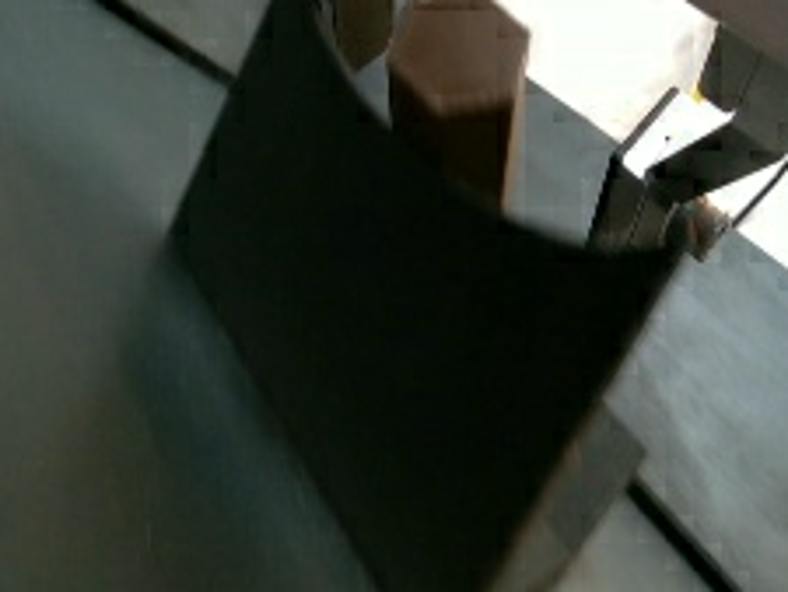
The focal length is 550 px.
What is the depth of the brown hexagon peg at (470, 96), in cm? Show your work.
True size ~ 2.9 cm
Opposite edges: (390, 90), (523, 100)
Apparent size = sqrt((523 - 390)**2 + (100 - 90)**2) = 133 px
Depth = focal length * true size / apparent size = 550 * 2.9 / 133 = 12.0 cm
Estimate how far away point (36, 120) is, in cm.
15.7
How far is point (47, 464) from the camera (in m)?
0.080
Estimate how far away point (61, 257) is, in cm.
11.8
